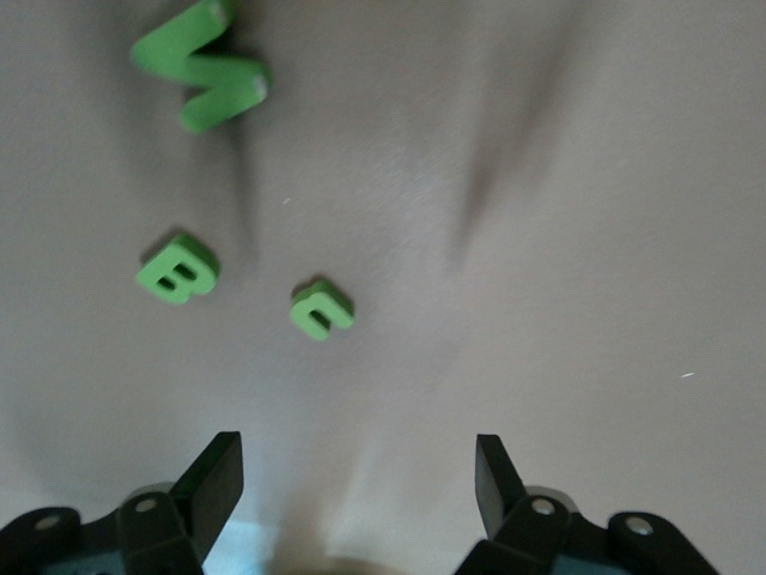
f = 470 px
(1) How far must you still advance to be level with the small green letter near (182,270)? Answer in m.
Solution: Around 0.031 meters forward.
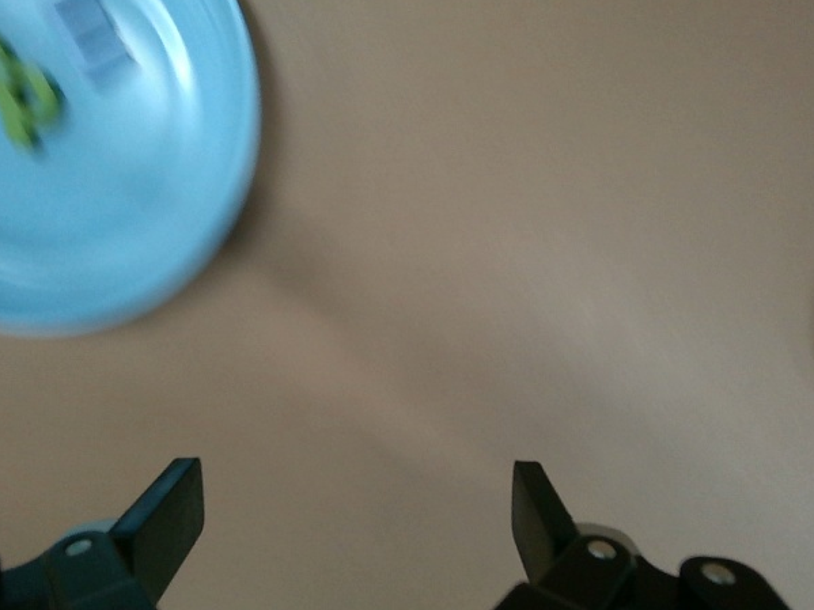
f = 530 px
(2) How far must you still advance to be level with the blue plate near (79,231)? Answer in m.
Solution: Around 0.083 meters forward.
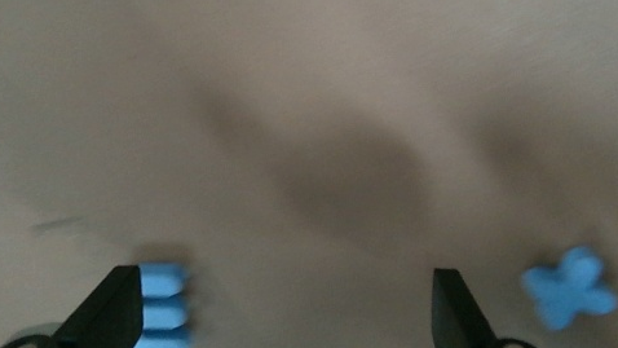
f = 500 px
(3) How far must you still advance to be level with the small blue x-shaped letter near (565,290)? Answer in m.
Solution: Around 0.007 meters forward.
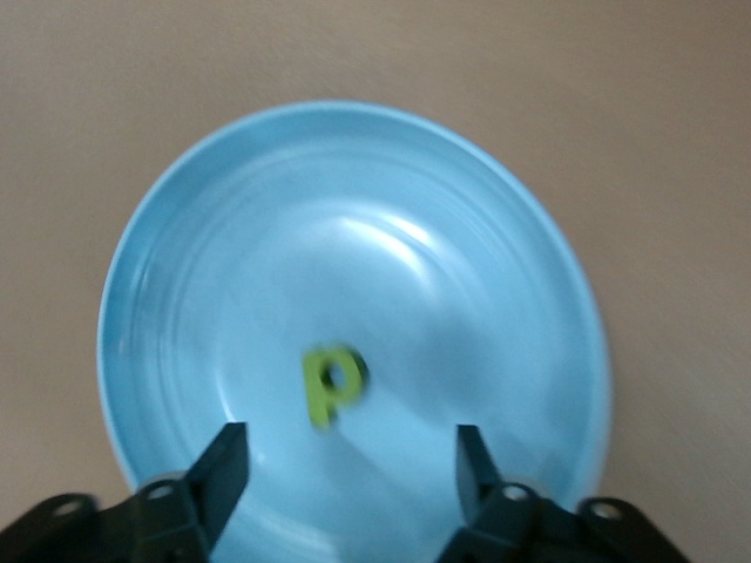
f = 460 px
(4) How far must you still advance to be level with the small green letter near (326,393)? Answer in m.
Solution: Around 0.024 meters forward.
